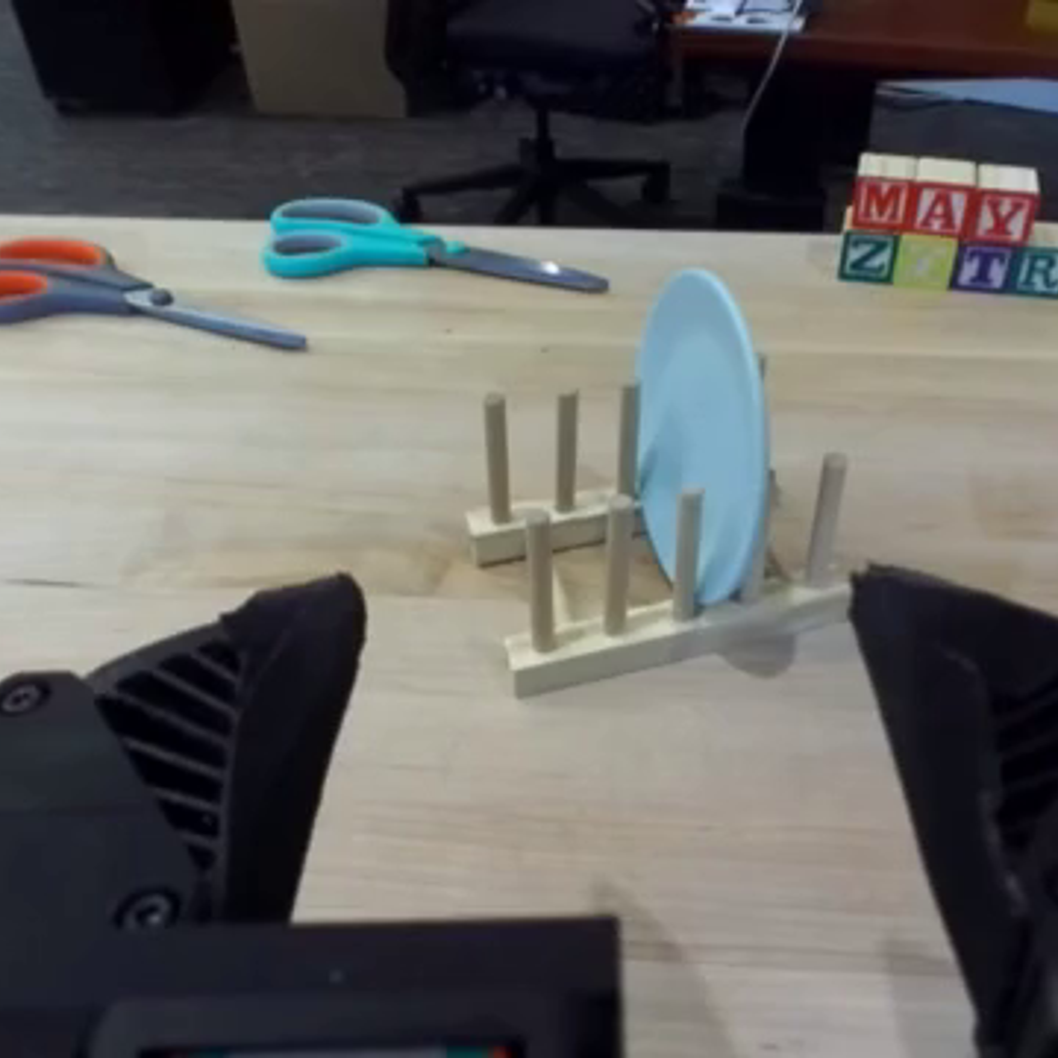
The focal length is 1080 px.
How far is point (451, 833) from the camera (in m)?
0.327
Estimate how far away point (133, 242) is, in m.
0.626
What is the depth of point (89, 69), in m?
3.150
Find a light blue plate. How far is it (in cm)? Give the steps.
Position in the image: (700, 383)
Edge pixels: (700, 271), (700, 601)
Size in pixels = 601 - 271 = 330 px
Physical size: about 11.0 cm
Depth = focal length * physical size / size in pixels = 1080 * 11.0 / 330 = 36.0 cm
